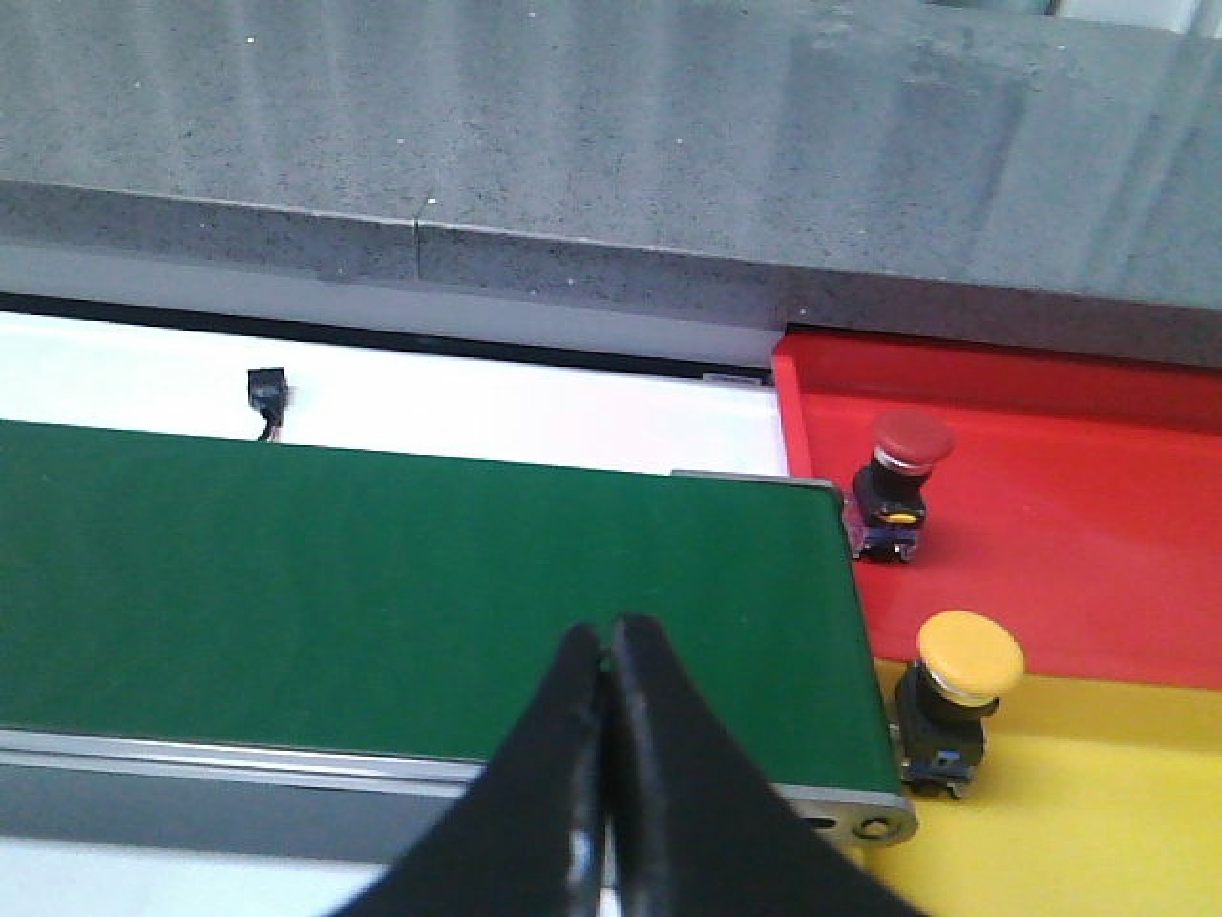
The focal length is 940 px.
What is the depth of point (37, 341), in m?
0.59
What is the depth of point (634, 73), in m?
0.76
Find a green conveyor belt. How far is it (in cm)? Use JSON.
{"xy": [205, 591], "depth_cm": 35.3}
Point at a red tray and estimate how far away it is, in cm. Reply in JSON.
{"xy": [1075, 495], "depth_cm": 53.7}
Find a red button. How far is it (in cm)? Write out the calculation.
Pixel: (909, 434)
Edges: (876, 418), (948, 454)
Size in the image = sqrt((948 - 876)**2 + (454 - 418)**2) = 80 px
Real size ~ 3.6 cm
Distance from the camera = focal length * real size / size in the image = 940 * 3.6 / 80 = 42.3 cm
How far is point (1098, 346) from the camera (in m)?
0.55
